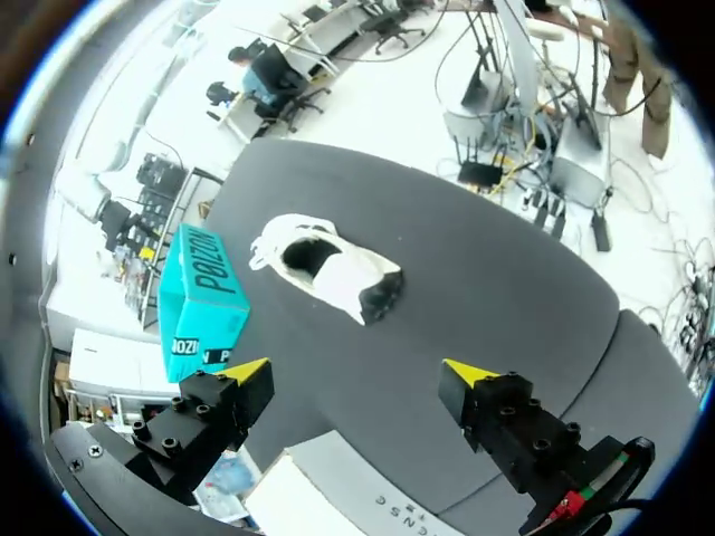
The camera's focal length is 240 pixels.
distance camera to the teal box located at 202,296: 15.8 inches
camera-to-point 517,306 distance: 8.8 inches
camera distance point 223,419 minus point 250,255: -19.0 inches
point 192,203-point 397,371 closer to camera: Point 397,371
